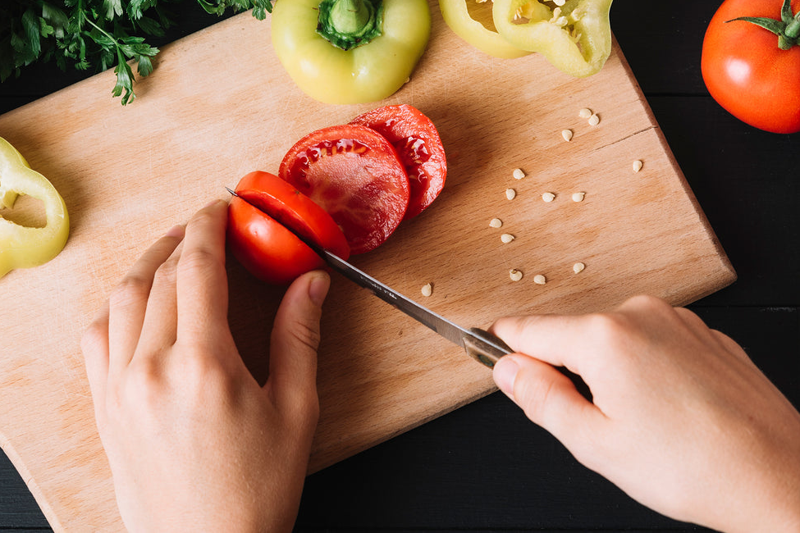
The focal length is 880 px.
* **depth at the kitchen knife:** 43.9 centimetres
